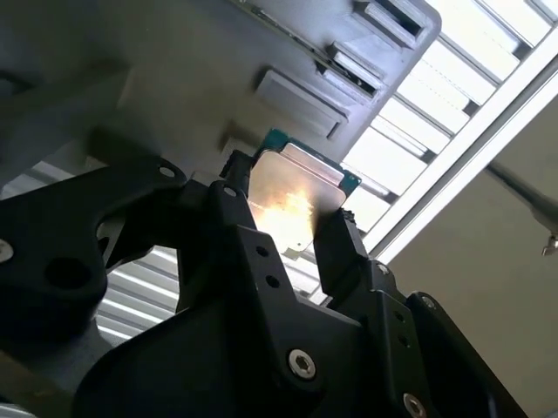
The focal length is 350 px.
Query: Give the depth of the surface at <491, 273> relative to the camera. Use centimeters. Write numbers in words.
Result: One hundred thirty-seven centimetres.
Query: The surface at <527, 380>: less than 500 centimetres from camera?
Result: Yep.
Query: Could you work out the distance between the surface at <527, 380> and the surface at <456, 241> (centimeters)? Write numbers in words.
Result: One hundred sixteen centimetres.
Query: How far back from the lens is the surface at <475, 32> (centimeters)? Write numbers in words.
Result: Twenty centimetres.
Query: Distance of the surface at <252, 23> from the lens (centimeters)? Write numbers in words.
Result: Nineteen centimetres.
Query: between the surface at <296, 64> and the surface at <456, 241> which is further from camera
Result: The surface at <456, 241>.
